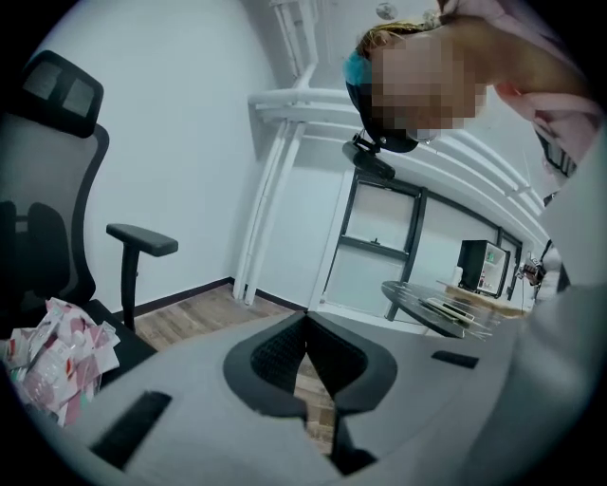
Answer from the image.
Question: Please determine how far apart the surface at (280, 260) and the surface at (401, 158) are.
[A] 2.7 feet
[B] 5.5 feet
Answer: B

Question: Say the depth of the surface at (333, 304).
[A] 11.8 feet
[B] 25.6 feet
[C] 5.4 feet
[D] 55.4 feet
Answer: C

Question: How far is the surface at (352, 281) from me, looking through this camera?
[A] 3.7 feet
[B] 7.8 feet
[C] 11.3 feet
[D] 5.3 feet
Answer: D

